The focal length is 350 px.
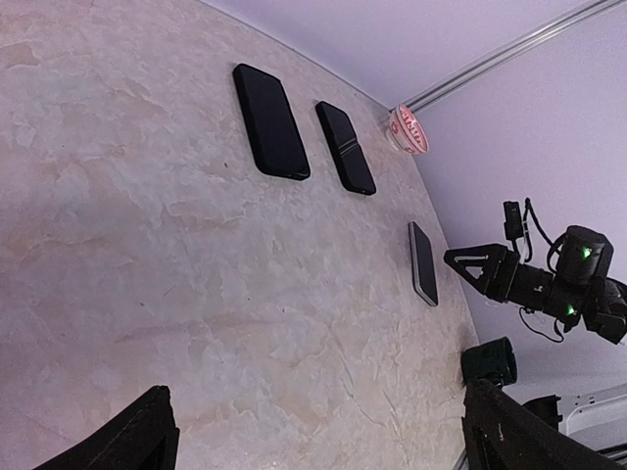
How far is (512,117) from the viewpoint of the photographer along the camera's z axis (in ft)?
2.30

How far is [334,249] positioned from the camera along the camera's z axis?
0.39 m

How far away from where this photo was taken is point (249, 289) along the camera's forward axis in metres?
0.27

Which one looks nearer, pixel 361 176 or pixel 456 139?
pixel 361 176

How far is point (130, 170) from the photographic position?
0.739 ft

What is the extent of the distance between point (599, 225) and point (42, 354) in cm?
88.4

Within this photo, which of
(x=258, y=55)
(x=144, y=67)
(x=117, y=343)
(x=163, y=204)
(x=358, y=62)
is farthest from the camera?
(x=358, y=62)

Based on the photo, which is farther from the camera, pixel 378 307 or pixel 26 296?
pixel 378 307

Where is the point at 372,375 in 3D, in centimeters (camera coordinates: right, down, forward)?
(6.3, 15.1, 35.0)

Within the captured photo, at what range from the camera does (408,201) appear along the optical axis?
63.8cm

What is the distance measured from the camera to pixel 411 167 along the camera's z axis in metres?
0.74

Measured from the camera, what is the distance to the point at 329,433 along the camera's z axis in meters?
0.27

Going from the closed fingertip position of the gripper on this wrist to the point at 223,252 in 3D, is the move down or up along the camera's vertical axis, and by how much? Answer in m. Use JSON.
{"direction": "up", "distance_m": 0.038}

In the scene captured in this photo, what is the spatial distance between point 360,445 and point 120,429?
29.0cm

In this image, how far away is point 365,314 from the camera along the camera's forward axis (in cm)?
38.4

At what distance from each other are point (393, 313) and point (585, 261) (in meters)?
0.26

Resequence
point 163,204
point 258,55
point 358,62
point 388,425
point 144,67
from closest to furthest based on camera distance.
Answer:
point 163,204 → point 144,67 → point 388,425 → point 258,55 → point 358,62

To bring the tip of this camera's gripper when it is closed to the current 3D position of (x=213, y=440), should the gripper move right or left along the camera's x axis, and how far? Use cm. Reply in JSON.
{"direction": "left", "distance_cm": 6.8}

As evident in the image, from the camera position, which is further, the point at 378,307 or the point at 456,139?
the point at 456,139

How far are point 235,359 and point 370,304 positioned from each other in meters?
0.21

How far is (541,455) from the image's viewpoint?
0.173 ft

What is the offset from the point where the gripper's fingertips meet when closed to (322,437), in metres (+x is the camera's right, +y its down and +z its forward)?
(0.006, 0.123, 0.170)

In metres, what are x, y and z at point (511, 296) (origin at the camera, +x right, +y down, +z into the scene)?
(0.268, 0.082, 0.413)

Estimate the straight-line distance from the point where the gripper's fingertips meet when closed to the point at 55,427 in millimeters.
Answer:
150

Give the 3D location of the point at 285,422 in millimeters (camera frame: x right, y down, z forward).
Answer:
(-23, 146, 244)

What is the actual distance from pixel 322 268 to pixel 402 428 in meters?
0.21

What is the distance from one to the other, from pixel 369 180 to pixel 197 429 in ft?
1.34
